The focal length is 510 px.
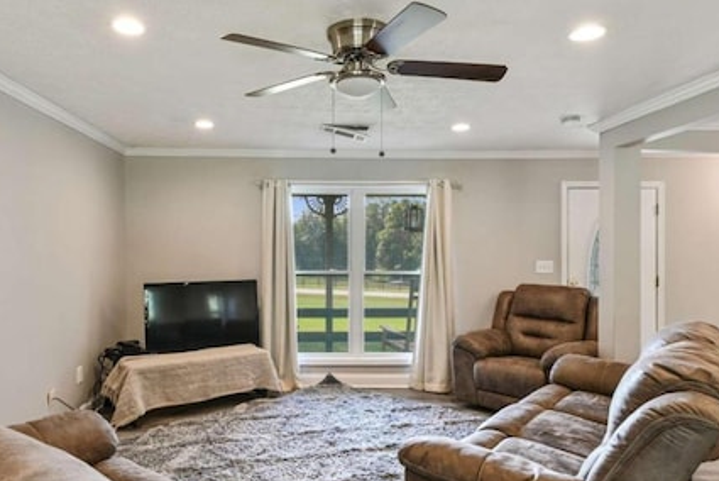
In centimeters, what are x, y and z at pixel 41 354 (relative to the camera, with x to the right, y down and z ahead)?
(-217, 78, 325)

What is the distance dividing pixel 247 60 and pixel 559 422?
256 centimetres

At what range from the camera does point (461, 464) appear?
1906 millimetres

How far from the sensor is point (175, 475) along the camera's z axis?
300cm

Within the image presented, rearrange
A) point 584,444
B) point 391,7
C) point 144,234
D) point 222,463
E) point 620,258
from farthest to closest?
point 144,234
point 620,258
point 222,463
point 584,444
point 391,7

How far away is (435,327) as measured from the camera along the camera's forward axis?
531 cm

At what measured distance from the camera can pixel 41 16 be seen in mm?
2121

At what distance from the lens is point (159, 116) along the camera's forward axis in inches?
150

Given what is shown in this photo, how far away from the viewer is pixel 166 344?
4.47 meters

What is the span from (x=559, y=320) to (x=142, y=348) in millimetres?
3918

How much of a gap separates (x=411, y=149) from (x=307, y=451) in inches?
125

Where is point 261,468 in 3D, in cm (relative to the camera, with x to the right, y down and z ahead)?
(-63, 146, 315)

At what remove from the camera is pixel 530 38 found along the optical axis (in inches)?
102

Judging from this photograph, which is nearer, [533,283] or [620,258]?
[620,258]

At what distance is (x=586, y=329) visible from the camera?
4.81 meters

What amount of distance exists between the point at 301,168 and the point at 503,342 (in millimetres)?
2644

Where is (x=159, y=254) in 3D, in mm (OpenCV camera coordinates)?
(-2071, 153, 5106)

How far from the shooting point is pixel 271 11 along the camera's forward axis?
2167mm

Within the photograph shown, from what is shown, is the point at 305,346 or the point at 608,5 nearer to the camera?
the point at 608,5

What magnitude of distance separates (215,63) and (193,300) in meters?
2.59

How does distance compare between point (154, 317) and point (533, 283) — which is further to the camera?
point (533, 283)

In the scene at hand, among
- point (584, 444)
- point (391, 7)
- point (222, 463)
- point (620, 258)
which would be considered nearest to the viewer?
point (391, 7)

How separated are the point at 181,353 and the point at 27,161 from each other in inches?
82.1
